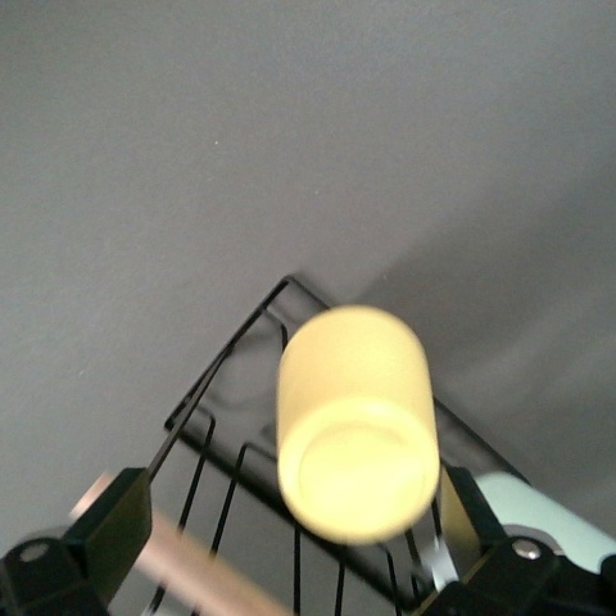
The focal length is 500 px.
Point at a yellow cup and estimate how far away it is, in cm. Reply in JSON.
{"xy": [353, 419], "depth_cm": 16.8}
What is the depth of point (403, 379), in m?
0.184
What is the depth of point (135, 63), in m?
0.288
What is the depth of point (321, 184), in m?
0.302
